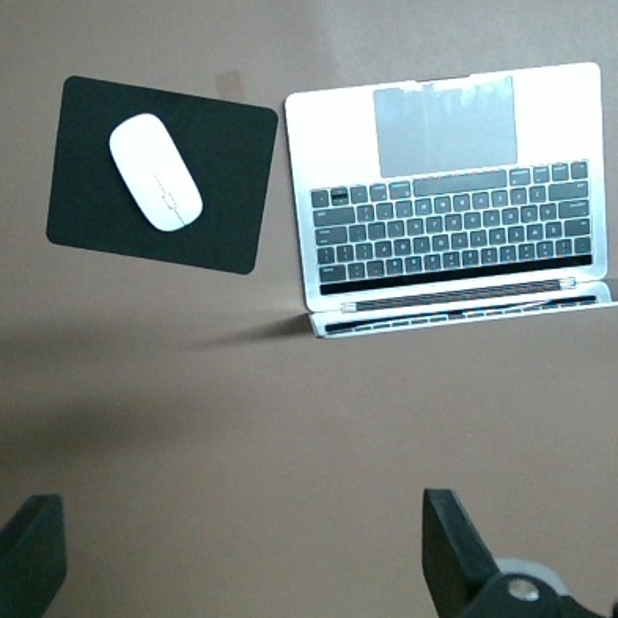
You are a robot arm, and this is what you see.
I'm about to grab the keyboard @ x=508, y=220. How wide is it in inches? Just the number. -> 3.9
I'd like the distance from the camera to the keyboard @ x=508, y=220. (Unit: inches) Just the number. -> 23.4
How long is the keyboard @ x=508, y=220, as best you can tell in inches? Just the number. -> 10.6
